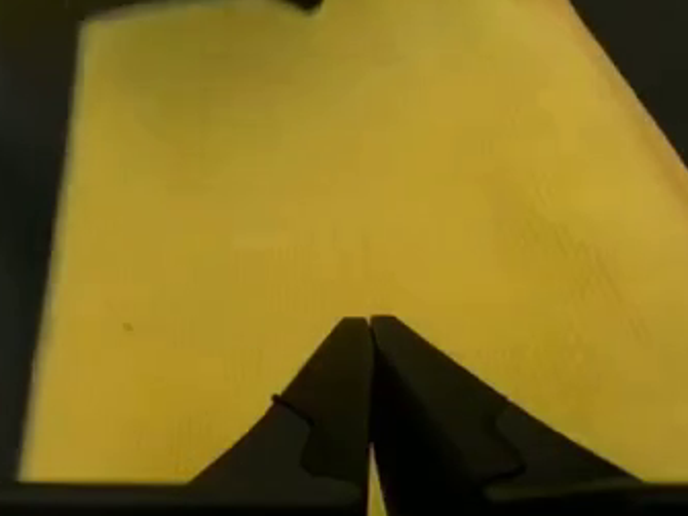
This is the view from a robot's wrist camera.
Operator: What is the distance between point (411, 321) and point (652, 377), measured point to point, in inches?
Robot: Roughly 2.0 inches in a straight line.
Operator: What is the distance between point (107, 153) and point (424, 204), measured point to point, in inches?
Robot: Roughly 4.3 inches in a straight line.
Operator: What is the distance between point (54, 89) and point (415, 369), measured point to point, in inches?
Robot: Roughly 8.5 inches in a straight line.
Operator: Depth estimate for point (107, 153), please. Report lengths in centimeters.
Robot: It's about 21.7 centimeters away.
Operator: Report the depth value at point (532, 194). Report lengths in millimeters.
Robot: Its depth is about 170 millimeters.
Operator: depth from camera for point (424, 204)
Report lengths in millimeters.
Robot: Roughly 176 millimeters.
